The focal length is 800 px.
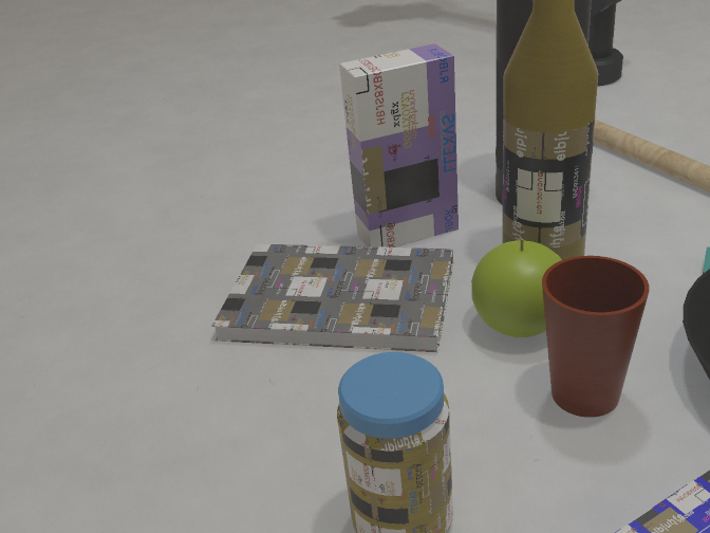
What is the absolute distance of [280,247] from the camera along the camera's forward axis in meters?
0.79

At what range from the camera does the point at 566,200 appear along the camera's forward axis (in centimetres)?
67.8

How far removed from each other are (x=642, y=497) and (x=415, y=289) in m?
0.27

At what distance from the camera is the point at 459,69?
1.21 metres

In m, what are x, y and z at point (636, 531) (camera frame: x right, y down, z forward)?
(0.146, 0.137, 0.411)

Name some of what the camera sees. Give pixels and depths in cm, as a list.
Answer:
- cup [591,337]: 53.3 cm
- book [339,297]: 71.0 cm

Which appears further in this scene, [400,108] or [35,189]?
[35,189]

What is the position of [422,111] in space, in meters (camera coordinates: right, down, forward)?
(0.062, -0.143, 0.736)

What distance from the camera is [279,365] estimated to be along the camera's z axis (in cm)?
66.6

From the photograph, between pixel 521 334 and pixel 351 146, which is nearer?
pixel 521 334

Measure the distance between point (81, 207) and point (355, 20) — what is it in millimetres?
725

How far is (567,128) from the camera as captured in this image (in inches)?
25.25

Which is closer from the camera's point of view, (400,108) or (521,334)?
(521,334)

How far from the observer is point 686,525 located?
411 millimetres

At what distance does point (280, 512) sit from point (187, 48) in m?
1.07

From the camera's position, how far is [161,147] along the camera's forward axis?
106.4 cm

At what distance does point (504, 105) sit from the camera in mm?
667

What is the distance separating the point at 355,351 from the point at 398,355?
19.5 cm
